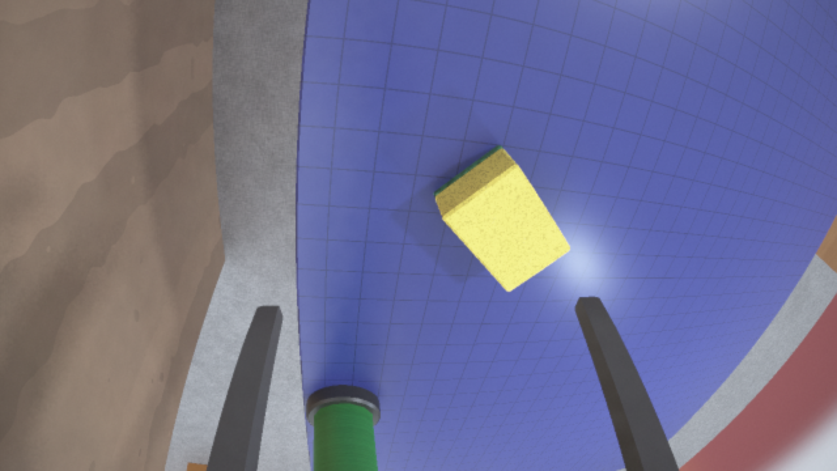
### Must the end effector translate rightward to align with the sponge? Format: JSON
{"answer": true}

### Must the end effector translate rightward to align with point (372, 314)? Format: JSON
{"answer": false}

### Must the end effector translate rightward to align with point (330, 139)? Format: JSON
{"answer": false}

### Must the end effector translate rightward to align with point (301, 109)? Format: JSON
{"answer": false}

